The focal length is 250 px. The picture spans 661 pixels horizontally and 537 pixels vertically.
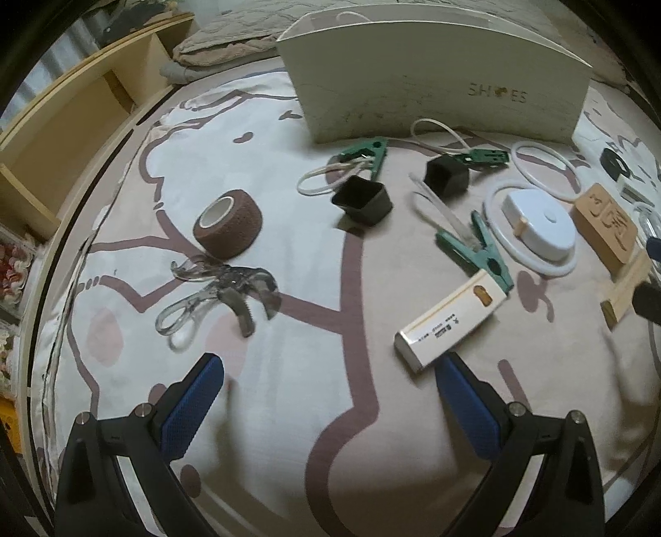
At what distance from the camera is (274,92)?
0.296 metres

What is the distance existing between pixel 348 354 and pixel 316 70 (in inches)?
8.05

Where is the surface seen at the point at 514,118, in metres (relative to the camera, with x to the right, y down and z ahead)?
(0.179, -0.157, 0.154)

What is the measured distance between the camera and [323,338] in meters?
0.125

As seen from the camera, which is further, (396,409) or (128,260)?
(128,260)

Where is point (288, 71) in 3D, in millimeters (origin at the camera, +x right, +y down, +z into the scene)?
(-31, -169, 149)

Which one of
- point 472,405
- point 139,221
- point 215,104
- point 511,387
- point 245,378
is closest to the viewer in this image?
point 472,405

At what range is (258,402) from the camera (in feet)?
0.375

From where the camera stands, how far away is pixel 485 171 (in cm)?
15.5

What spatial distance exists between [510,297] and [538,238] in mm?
43

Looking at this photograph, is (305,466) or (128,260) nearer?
(305,466)

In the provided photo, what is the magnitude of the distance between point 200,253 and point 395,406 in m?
0.164

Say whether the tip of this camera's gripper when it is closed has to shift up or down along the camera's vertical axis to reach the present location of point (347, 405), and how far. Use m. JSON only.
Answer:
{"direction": "down", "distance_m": 0.021}

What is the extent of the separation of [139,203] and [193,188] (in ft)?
0.261

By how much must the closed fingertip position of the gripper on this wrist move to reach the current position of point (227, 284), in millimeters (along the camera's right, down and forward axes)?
(-59, -34, 10)

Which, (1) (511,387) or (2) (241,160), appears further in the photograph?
(2) (241,160)

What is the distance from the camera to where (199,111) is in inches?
11.99

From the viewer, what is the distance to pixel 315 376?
4.57 inches

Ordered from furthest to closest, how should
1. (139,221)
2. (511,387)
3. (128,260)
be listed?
(139,221), (128,260), (511,387)

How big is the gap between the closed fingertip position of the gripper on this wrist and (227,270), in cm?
7.6

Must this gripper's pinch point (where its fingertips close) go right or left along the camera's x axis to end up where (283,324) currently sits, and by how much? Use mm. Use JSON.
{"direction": "left", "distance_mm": 23}

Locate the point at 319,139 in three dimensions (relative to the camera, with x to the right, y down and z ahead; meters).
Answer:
(-0.009, -0.137, 0.215)

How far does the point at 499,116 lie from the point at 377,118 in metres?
0.121

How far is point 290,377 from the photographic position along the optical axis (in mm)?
118

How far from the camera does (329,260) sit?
5.74 inches

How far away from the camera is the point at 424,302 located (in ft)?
0.400

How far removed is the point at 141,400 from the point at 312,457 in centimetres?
11.9
